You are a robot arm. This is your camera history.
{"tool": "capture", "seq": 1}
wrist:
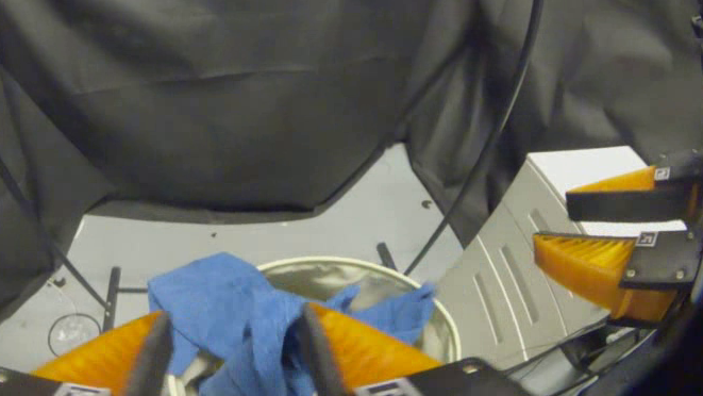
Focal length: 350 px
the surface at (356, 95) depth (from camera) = 104.8 cm.
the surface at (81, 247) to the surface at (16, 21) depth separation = 50.0 cm.
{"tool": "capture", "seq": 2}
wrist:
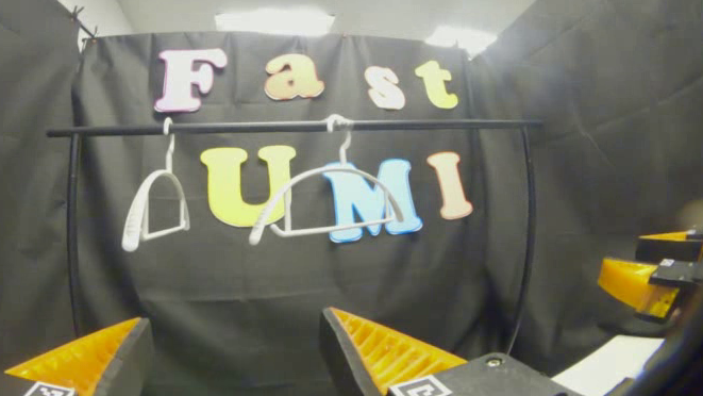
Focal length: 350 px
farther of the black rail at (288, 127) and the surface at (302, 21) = The surface at (302, 21).
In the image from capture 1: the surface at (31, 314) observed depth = 76.9 cm.
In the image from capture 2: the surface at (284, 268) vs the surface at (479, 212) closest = The surface at (284, 268).
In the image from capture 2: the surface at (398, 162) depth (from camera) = 121.9 cm.
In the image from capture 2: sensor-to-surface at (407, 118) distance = 128.7 cm.
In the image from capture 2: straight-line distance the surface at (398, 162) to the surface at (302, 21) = 202.1 cm.
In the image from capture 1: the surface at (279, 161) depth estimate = 113.3 cm.
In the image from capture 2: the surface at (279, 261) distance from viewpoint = 106.9 cm.
